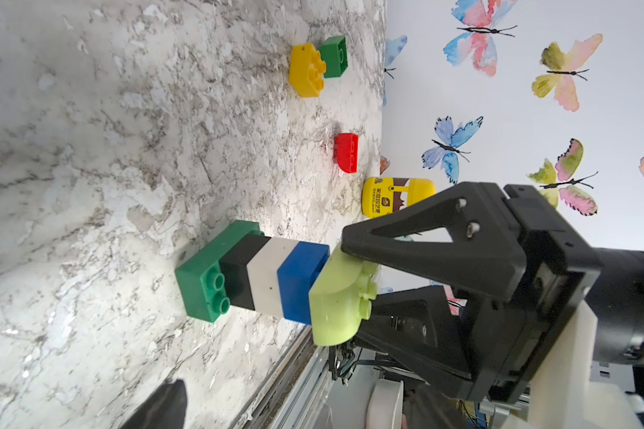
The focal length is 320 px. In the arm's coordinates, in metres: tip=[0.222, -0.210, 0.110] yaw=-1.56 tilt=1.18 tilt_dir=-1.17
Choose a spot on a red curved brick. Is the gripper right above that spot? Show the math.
Red curved brick: at (346, 153)
Spot straight below the gripper: (81, 333)
Gap right in the picture ≈ 0.320 m
Gap up in the picture ≈ 0.092 m
Picture right, in the arm's axes = (cos(yaw), sin(yaw)) = (cos(-1.56), sin(-1.56)) = (0.011, -1.000)
Picture up, in the arm's axes = (-sin(yaw), cos(yaw)) = (1.000, 0.011)
Move = gap right * picture right + gap up * picture up = 0.320 * (0.011, -1.000) + 0.092 * (1.000, 0.011) = (0.096, -0.319) m
Target = tip + move = (0.222, -0.210) + (0.096, -0.319) = (0.318, -0.529) m
Distance to move = sqrt(0.096^2 + (-0.319)^2) = 0.333 m
Lined up (within 0.02 m)? 0.333 >= 0.02, so no
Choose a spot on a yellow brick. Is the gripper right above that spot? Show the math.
Yellow brick: at (307, 71)
Spot straight below the gripper: (81, 333)
Gap right in the picture ≈ 0.188 m
Gap up in the picture ≈ 0.148 m
Picture right, in the arm's axes = (cos(yaw), sin(yaw)) = (cos(-1.56), sin(-1.56)) = (0.011, -1.000)
Picture up, in the arm's axes = (-sin(yaw), cos(yaw)) = (1.000, 0.011)
Move = gap right * picture right + gap up * picture up = 0.188 * (0.011, -1.000) + 0.148 * (1.000, 0.011) = (0.150, -0.186) m
Target = tip + move = (0.222, -0.210) + (0.150, -0.186) = (0.372, -0.396) m
Distance to move = sqrt(0.150^2 + (-0.186)^2) = 0.239 m
Lined up (within 0.02 m)? 0.239 >= 0.02, so no
